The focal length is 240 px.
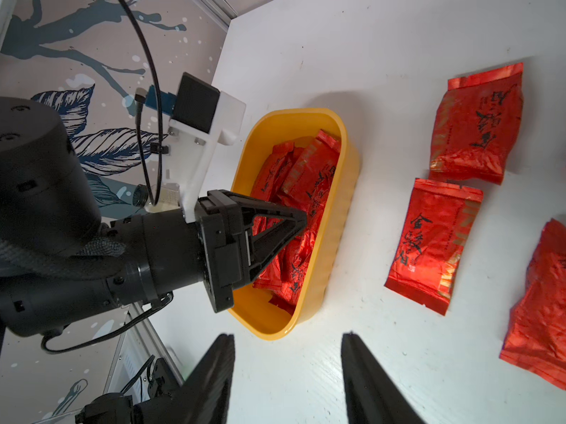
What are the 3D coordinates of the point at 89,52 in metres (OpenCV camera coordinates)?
(-0.385, -0.297, 0.472)

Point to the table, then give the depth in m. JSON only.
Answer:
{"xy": [373, 240], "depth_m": 0.265}

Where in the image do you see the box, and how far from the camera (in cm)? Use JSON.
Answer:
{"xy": [343, 219], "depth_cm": 27.7}

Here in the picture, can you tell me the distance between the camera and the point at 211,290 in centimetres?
16.6

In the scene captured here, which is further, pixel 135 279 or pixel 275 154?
pixel 275 154

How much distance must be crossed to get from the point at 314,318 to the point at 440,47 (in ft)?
1.051

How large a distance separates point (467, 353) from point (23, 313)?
1.009 feet

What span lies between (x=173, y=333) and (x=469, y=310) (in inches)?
19.63

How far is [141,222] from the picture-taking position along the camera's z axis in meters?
0.170

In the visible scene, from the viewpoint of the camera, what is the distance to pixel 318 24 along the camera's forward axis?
384 mm

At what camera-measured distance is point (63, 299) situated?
138 mm

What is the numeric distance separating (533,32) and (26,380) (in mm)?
988

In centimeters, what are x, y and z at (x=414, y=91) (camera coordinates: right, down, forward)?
(14.8, -12.6, 26.5)

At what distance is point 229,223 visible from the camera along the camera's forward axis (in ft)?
0.540

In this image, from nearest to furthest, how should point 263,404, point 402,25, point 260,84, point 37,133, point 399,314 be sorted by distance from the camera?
point 37,133 < point 399,314 < point 402,25 < point 263,404 < point 260,84

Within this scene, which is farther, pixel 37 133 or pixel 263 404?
pixel 263 404

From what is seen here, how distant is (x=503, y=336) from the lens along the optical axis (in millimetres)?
187

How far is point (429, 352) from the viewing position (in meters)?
0.214

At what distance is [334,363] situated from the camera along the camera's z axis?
268 millimetres
